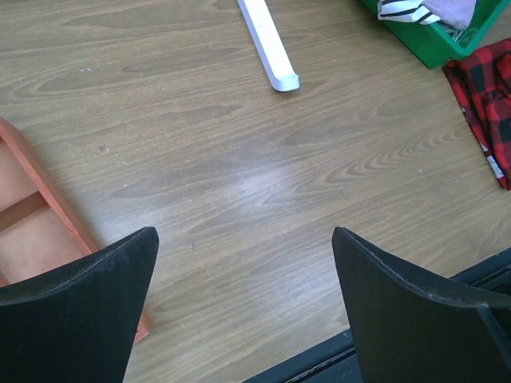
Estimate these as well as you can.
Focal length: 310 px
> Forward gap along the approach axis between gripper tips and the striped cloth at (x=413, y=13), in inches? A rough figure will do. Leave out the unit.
15
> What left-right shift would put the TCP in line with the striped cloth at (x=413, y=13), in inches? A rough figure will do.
9 to the right
